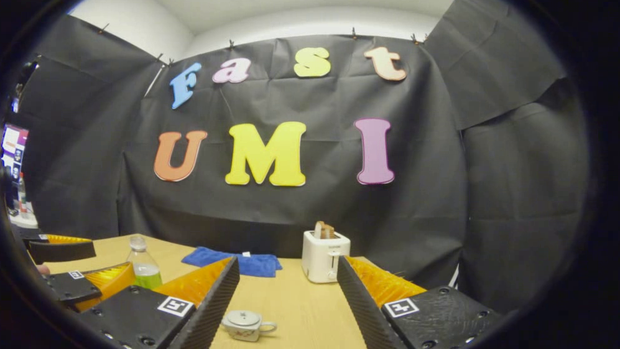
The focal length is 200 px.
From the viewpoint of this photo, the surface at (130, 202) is 92.5 centimeters away.
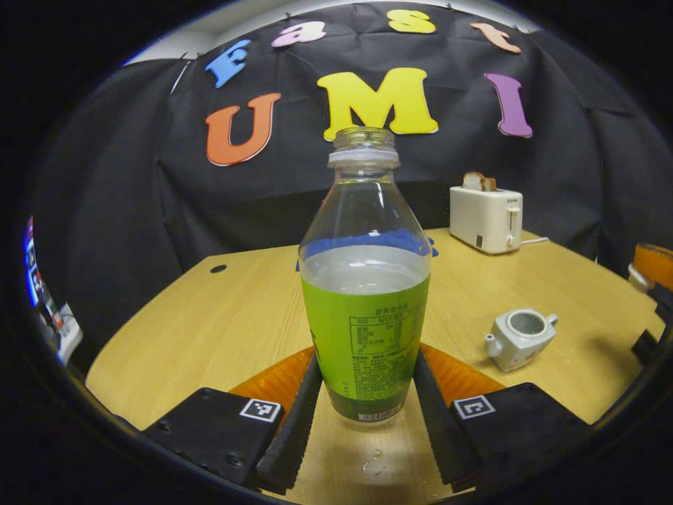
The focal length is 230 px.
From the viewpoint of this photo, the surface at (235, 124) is 54.3 centimeters away.
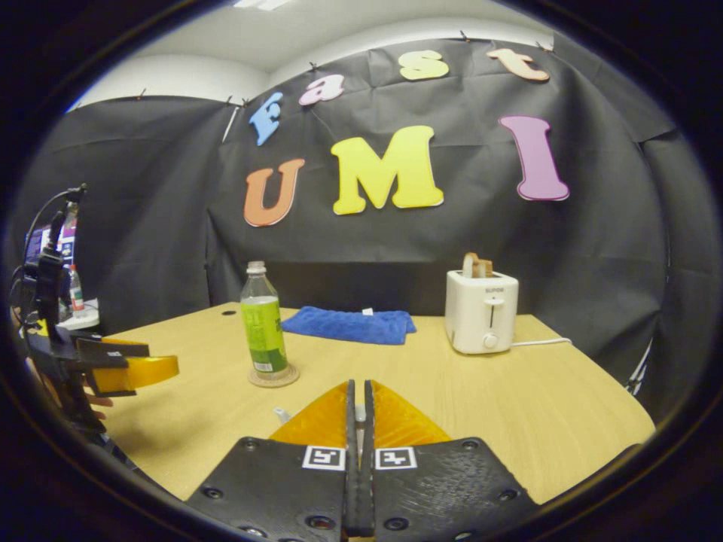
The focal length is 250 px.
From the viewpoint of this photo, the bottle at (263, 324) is 33.8 centimeters away.
